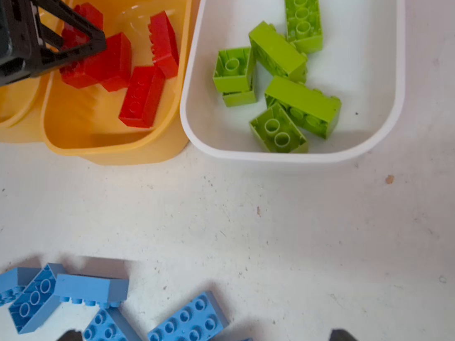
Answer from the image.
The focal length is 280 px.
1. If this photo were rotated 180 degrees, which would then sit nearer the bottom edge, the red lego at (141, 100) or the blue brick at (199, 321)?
The red lego
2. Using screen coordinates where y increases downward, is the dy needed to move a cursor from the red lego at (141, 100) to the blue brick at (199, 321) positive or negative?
Positive
